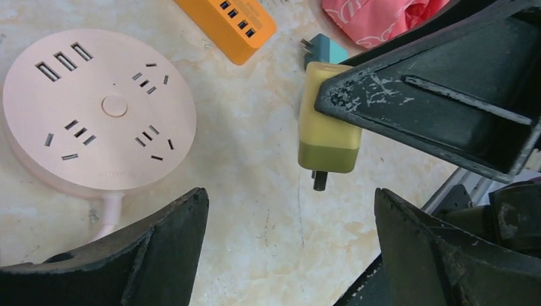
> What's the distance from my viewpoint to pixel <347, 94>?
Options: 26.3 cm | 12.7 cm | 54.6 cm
12.7 cm
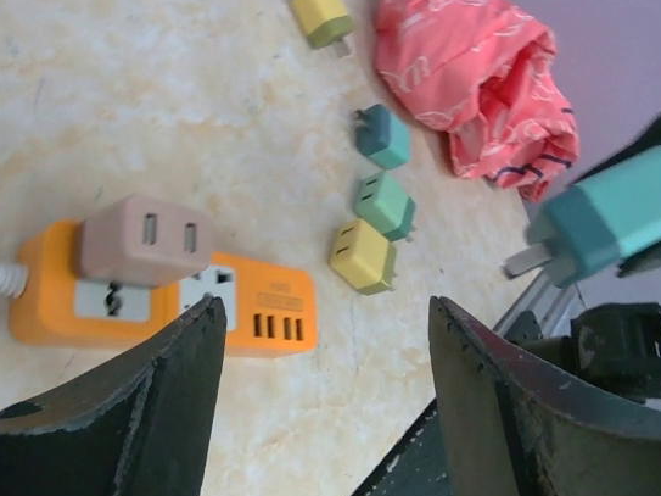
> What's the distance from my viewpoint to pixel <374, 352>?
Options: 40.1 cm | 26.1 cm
40.1 cm
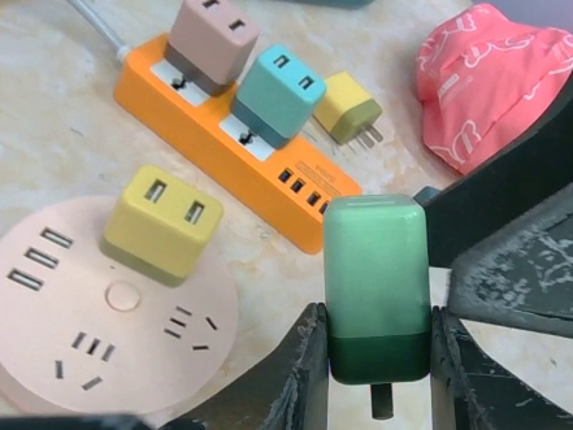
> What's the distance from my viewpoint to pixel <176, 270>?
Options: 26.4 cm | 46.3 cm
26.4 cm
